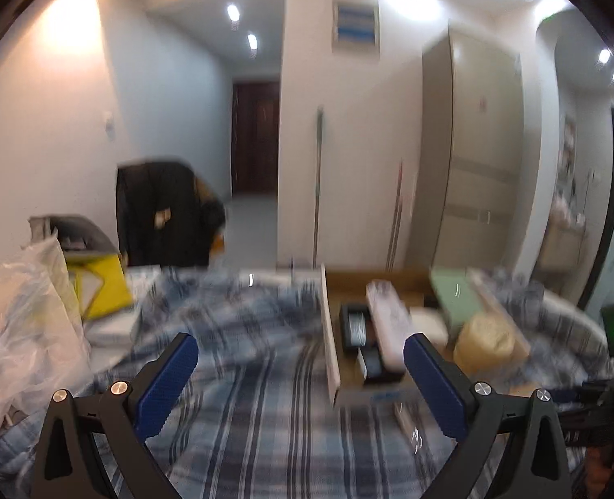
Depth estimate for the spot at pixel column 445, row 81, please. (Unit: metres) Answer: around 0.966 m
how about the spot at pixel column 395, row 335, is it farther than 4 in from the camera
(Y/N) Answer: Y
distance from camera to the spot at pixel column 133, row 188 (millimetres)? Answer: around 1056 mm
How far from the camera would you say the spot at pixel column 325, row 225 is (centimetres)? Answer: around 169.9 cm
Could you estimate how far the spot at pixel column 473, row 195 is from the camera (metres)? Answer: around 1.092 m
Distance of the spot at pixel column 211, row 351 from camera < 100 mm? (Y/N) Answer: N
